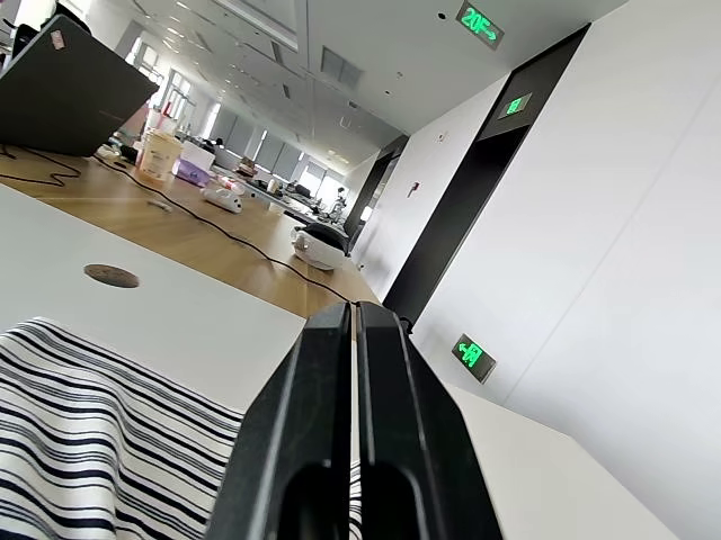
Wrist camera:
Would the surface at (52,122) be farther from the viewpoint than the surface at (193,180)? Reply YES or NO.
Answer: NO
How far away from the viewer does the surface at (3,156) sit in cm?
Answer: 50.5
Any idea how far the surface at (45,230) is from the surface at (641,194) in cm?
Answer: 161.4
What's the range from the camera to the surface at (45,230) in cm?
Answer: 36.3
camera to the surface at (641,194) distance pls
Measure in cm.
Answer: 121.6
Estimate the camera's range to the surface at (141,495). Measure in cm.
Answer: 16.5
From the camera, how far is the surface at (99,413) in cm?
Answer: 18.9
